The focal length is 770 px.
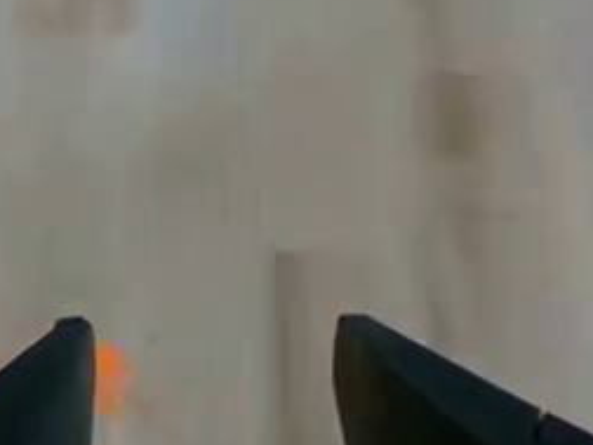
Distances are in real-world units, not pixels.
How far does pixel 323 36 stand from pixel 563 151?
82mm

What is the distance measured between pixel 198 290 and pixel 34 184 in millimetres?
61

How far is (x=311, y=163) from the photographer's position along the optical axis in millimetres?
237

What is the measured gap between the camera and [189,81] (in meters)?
0.247

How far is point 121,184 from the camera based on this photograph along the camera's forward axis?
0.746ft

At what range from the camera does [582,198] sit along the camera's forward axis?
0.789ft

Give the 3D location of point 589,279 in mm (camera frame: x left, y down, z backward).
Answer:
(-79, 16, -228)

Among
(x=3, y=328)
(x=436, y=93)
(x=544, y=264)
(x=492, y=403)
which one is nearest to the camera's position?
(x=492, y=403)

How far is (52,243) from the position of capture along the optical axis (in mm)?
216

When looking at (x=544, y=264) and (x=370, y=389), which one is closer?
(x=370, y=389)

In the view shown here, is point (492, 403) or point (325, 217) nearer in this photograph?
point (492, 403)

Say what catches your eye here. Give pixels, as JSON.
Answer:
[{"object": "small orange die", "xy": [111, 373]}]

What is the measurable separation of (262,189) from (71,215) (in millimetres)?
57

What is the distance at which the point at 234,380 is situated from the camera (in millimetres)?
204

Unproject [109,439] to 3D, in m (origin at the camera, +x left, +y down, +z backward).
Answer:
(0.048, 0.056, -0.193)

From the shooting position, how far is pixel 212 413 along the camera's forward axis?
19.9cm

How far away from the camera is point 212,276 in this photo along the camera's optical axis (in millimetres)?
217
